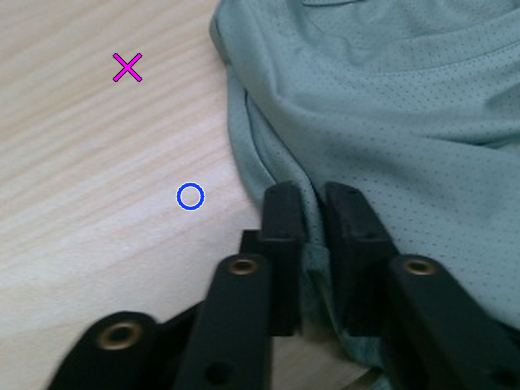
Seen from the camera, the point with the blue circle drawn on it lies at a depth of 12.4 centimeters.
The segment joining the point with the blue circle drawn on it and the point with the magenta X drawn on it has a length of 6.8 centimeters.
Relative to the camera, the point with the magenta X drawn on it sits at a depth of 15.1 centimeters.
